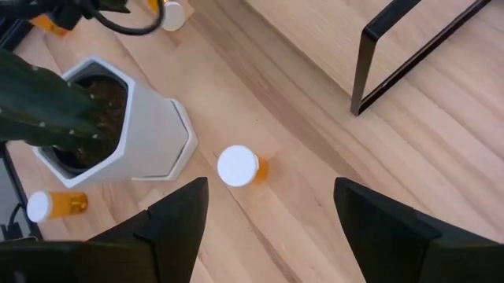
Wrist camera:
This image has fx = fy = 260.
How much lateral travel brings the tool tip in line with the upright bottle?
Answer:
Left: 2.2 cm.
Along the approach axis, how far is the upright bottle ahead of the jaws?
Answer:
Approximately 15.5 cm.
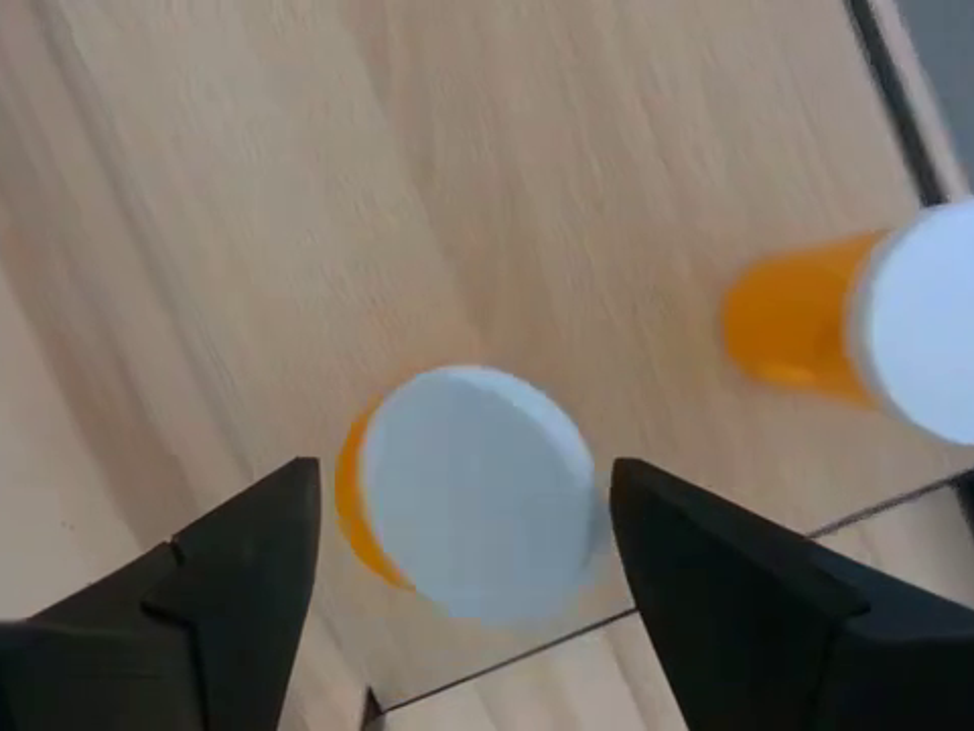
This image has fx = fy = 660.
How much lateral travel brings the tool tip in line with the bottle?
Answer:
Left: 0.3 cm.
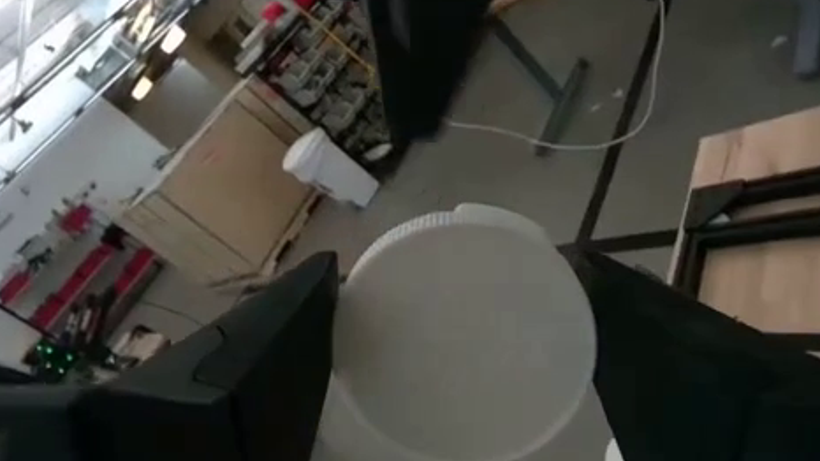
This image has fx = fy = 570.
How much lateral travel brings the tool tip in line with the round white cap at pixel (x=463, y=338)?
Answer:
Left: 0.2 cm.
